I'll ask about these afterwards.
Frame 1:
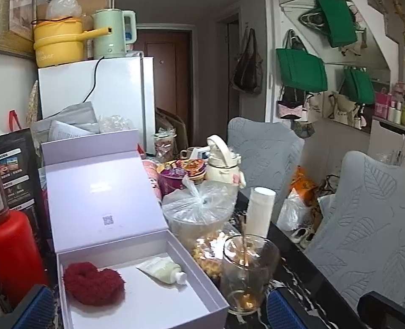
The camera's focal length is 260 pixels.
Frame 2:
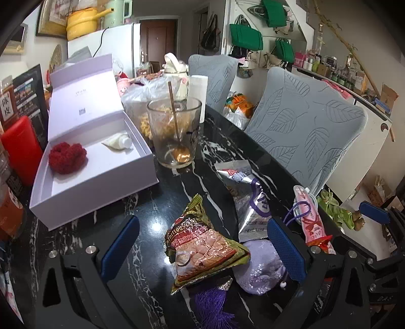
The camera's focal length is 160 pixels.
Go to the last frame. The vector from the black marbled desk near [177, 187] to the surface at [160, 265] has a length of 124 millimeters.
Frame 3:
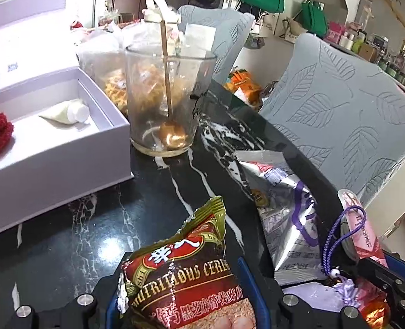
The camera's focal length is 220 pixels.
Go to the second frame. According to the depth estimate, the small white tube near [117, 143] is 291 millimeters from the camera.
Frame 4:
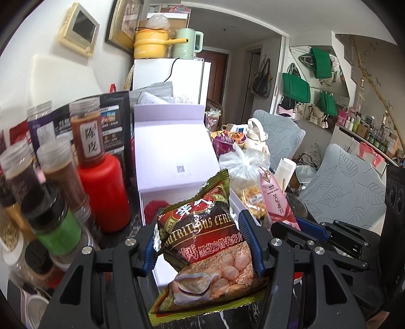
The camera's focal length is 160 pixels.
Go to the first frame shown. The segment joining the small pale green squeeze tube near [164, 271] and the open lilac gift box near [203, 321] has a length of 142 millimeters.
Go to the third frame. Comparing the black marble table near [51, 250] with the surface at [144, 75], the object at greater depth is the surface at [144, 75].
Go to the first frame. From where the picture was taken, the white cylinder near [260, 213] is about 519 millimeters away.
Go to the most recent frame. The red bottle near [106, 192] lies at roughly 241 millimeters from the camera.
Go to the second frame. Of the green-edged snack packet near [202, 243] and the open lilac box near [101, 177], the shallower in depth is the green-edged snack packet.
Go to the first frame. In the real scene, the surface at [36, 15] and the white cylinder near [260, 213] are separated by 1325 millimeters, point to point.
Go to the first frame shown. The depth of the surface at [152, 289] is 400 millimeters.
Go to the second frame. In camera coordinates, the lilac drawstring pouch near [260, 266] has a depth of 128 millimeters.
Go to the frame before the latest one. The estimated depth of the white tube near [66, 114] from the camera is 234 millimeters.
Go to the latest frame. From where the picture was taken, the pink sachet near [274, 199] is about 156 millimeters away.
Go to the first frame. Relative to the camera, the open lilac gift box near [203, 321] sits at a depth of 298 millimeters.
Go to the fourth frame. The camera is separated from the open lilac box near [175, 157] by 405 millimeters.
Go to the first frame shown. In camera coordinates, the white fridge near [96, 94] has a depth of 1033 millimeters.
